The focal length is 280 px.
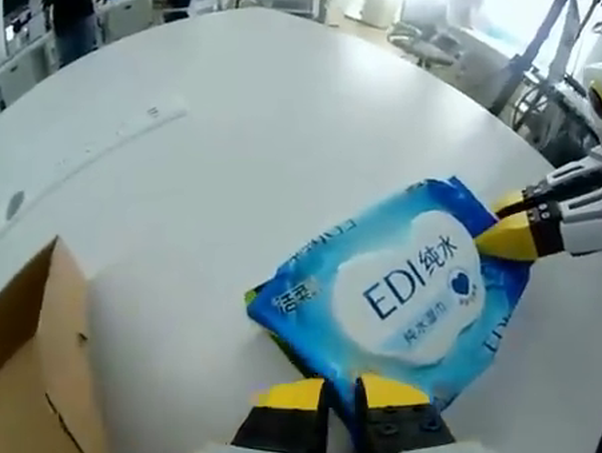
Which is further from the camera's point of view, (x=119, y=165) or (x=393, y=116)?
(x=393, y=116)

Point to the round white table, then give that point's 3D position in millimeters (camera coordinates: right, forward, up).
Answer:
[242,108], at (-70, 300, 134)

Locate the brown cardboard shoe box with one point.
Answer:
[20,396]

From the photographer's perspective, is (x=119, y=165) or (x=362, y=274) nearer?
(x=362, y=274)

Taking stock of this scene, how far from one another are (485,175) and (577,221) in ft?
0.640

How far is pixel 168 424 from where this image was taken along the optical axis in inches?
4.73

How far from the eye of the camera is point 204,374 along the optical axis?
0.464 ft

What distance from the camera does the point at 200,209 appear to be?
21.1 centimetres

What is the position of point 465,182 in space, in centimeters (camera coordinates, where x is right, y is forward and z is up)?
(17.2, 26.1, 5.1)

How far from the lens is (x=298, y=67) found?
387mm

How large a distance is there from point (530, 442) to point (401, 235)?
193 mm

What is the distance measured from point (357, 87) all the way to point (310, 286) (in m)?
0.326

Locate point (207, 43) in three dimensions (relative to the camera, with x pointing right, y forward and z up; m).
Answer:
(-0.200, 0.456, 0.365)

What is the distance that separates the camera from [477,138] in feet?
1.078

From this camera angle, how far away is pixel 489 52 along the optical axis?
1277 mm

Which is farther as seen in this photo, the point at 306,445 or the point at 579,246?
the point at 579,246

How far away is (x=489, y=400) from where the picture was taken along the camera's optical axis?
13.3cm

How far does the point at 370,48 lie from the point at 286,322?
58.5 centimetres

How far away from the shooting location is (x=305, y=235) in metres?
0.204
